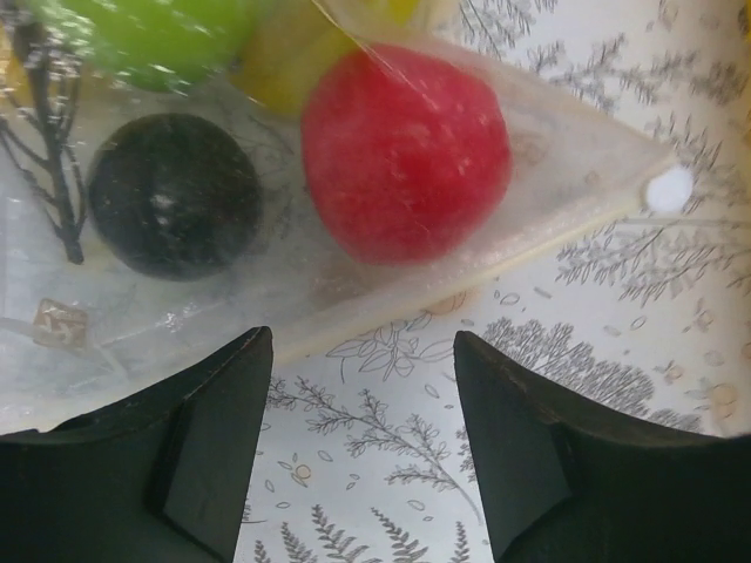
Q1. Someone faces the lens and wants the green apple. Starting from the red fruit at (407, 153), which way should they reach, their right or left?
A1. right

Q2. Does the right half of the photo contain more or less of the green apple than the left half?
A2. less

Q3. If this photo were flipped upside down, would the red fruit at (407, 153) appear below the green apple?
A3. no

